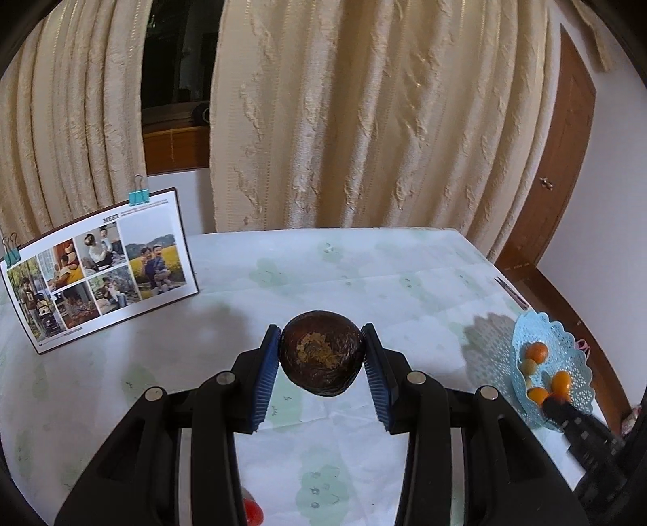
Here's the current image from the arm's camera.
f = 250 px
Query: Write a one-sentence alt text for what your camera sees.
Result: A black two-jaw gripper works over a table with a pale patterned cloth, with a photo board on the left, a light blue basket of small fruit on the right and cream curtains behind.
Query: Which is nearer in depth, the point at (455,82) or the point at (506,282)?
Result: point at (506,282)
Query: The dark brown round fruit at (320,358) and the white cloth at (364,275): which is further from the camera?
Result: white cloth
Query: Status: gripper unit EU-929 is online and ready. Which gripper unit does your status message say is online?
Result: EU-929
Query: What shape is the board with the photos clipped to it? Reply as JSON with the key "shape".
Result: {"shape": "rectangular"}
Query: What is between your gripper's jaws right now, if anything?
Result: A dark brown round object
